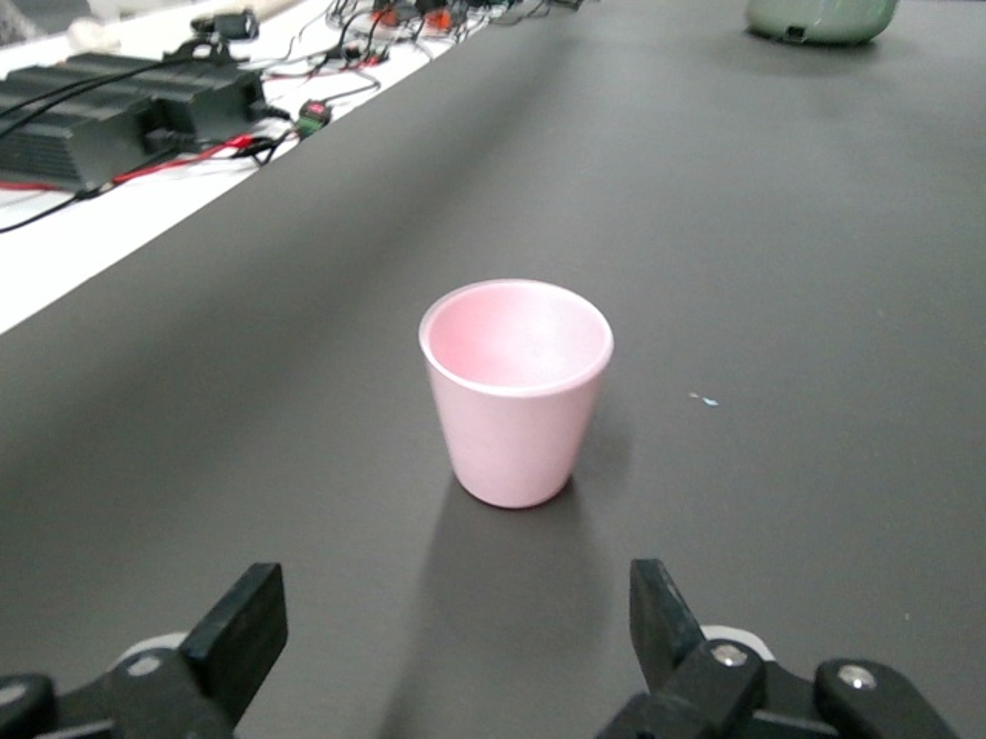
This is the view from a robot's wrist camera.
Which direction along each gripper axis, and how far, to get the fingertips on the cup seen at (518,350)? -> right 0.019 meters, up 0.064 meters, forward 0.118 meters
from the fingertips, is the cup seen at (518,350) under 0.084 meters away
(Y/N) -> N
